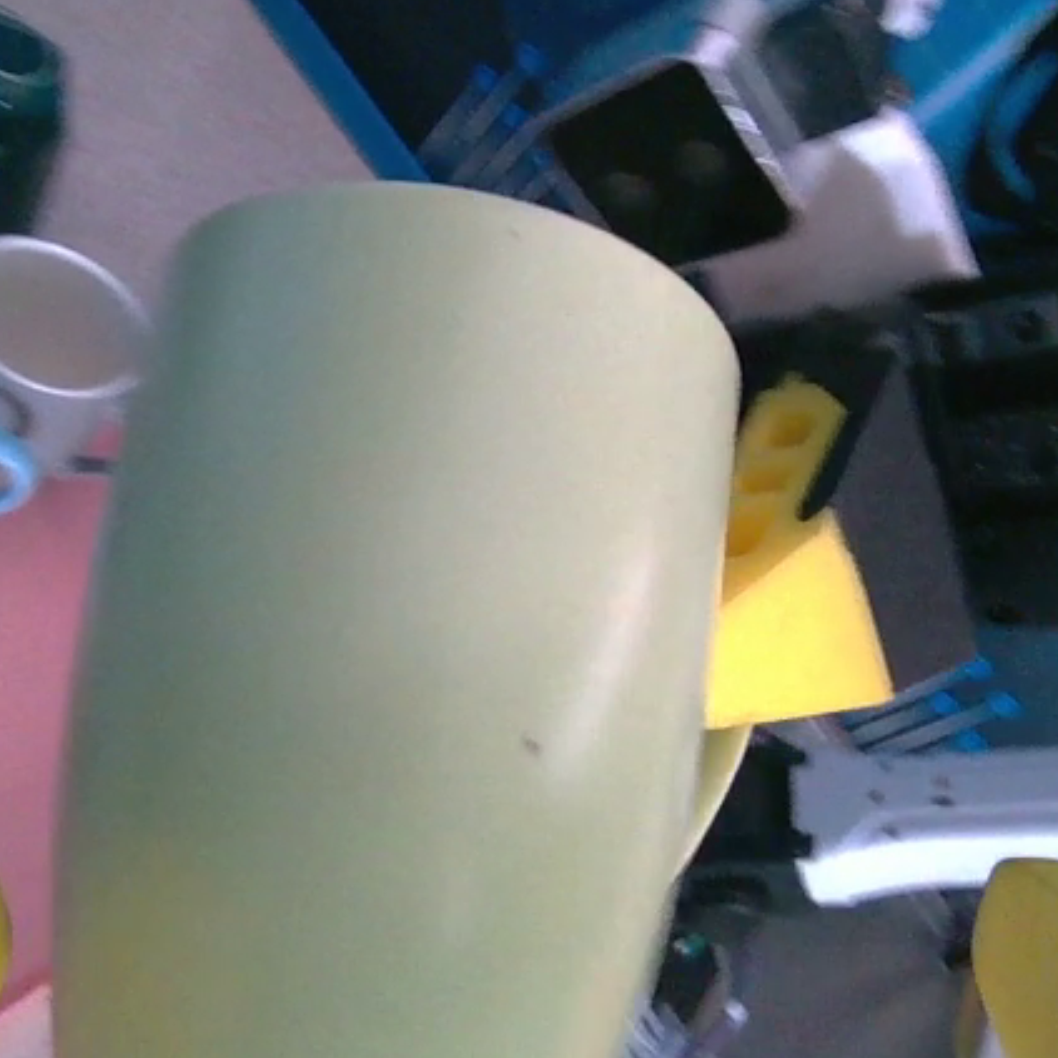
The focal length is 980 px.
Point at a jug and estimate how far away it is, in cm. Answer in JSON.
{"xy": [387, 790], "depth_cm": 9.0}
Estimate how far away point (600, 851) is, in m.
0.10
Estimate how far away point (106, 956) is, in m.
0.10
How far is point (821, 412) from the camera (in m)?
0.16
